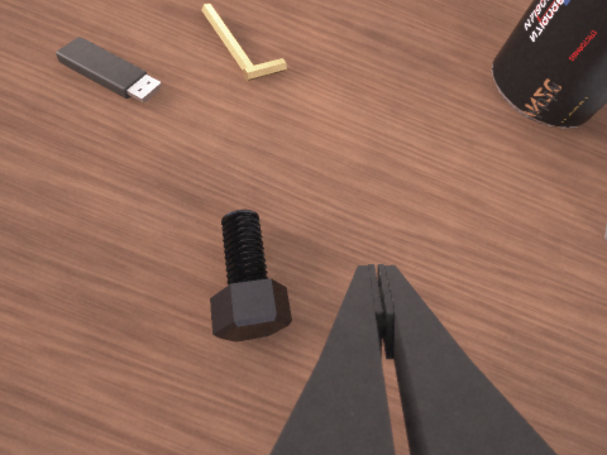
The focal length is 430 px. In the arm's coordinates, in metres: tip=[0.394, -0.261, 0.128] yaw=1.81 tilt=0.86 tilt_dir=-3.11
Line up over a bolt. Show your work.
Bolt: pixel (251, 298)
Where the gripper would land if lowered vertically: (341, 324)
Error right in the image: about -0.038 m
Error up in the image: about 0.000 m
Image right, in the arm's axes = (cos(yaw), sin(yaw)) = (cos(1.81), sin(1.81)) = (-0.237, 0.972)
Image up, in the arm's axes = (-sin(yaw), cos(yaw)) = (-0.972, -0.237)
Move = error right * image right + error up * image up = -0.038 * (-0.237, 0.972) + 0.000 * (-0.972, -0.237) = (0.009, -0.037) m
New position = tip + move = (0.394, -0.261) + (0.009, -0.037) = (0.403, -0.298) m
Distance to move = sqrt(0.009^2 + (-0.037)^2) = 0.038 m
Lined up before moving (within 0.02 m)? 0.038 >= 0.02, so no
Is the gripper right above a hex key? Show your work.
Hex key: pixel (239, 52)
Where the gripper would land if lowered vertically: (341, 324)
Error right in the image: about -0.059 m
Error up in the image: about 0.145 m
Image right, in the arm's axes = (cos(yaw), sin(yaw)) = (cos(1.81), sin(1.81)) = (-0.237, 0.972)
Image up, in the arm's axes = (-sin(yaw), cos(yaw)) = (-0.972, -0.237)
Move = error right * image right + error up * image up = -0.059 * (-0.237, 0.972) + 0.145 * (-0.972, -0.237) = (-0.127, -0.092) m
New position = tip + move = (0.394, -0.261) + (-0.127, -0.092) = (0.267, -0.353) m
Distance to move = sqrt((-0.127)^2 + (-0.092)^2) = 0.157 m
Lined up (within 0.02 m)? 0.157 >= 0.02, so no
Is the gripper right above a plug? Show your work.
Plug: pixel (108, 70)
Where the gripper would land if lowered vertically: (341, 324)
Error right in the image: about -0.119 m
Error up in the image: about 0.115 m
Image right, in the arm's axes = (cos(yaw), sin(yaw)) = (cos(1.81), sin(1.81)) = (-0.237, 0.972)
Image up, in the arm's axes = (-sin(yaw), cos(yaw)) = (-0.972, -0.237)
Move = error right * image right + error up * image up = -0.119 * (-0.237, 0.972) + 0.115 * (-0.972, -0.237) = (-0.084, -0.143) m
New position = tip + move = (0.394, -0.261) + (-0.084, -0.143) = (0.310, -0.404) m
Distance to move = sqrt((-0.084)^2 + (-0.143)^2) = 0.166 m
Lined up (within 0.02 m)? 0.166 >= 0.02, so no
